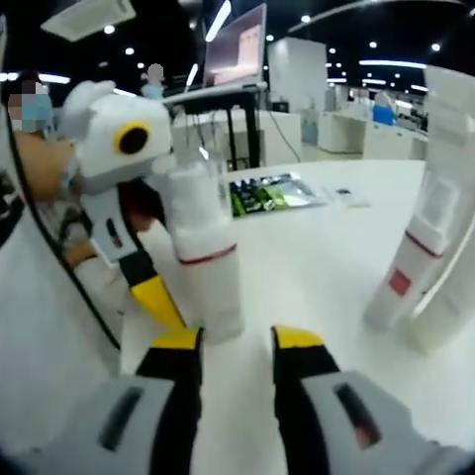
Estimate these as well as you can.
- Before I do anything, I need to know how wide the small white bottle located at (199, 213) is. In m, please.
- 0.031 m
